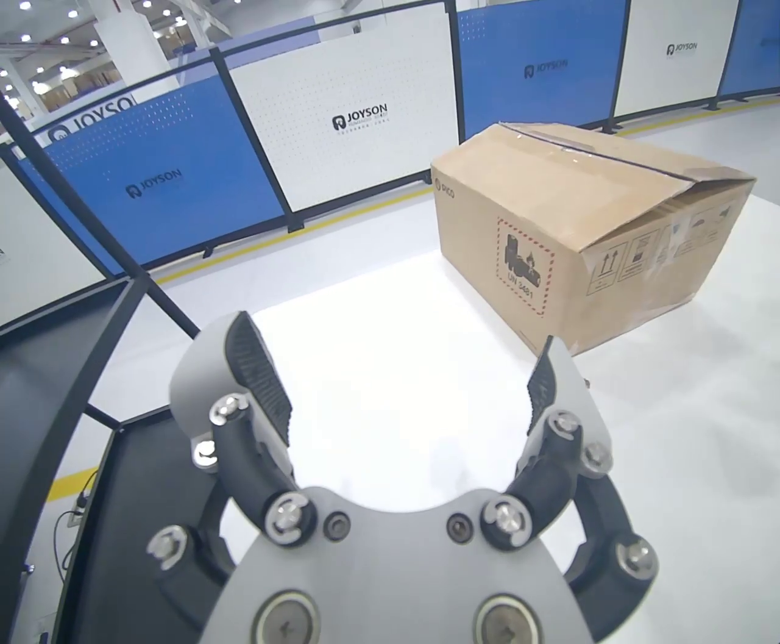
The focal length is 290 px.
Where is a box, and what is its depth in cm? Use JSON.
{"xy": [586, 244], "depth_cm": 22.8}
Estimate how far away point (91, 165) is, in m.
1.71
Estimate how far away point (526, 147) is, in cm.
36.3
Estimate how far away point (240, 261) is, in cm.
217.1
